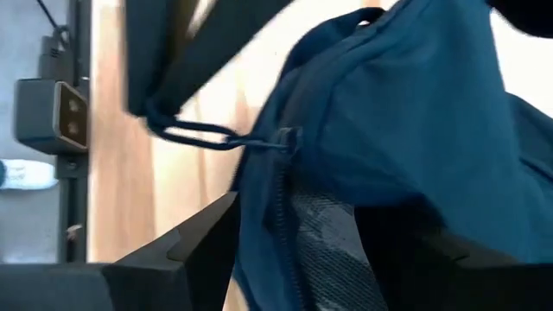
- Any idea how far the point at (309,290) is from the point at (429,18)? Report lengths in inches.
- around 4.0 in
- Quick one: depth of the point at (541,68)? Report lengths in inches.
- around 14.4 in
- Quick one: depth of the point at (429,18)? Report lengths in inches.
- around 3.7 in
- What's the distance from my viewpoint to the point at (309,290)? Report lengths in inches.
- around 3.7 in
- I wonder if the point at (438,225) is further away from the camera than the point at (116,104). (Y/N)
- N
